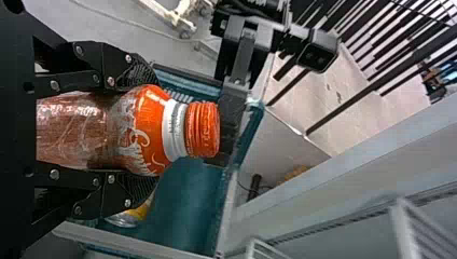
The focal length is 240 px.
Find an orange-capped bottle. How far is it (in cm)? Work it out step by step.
Pixel: (127, 130)
Edge pixels: (127, 91), (127, 169)
Size in the image = 169 − 91 = 78 px
Real size ≈ 4.4 cm
Distance from the camera = focal length × real size / size in the image = 240 × 4.4 / 78 = 13.5 cm
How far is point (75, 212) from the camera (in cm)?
10.4
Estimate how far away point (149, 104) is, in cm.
12.9
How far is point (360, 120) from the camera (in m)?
1.859
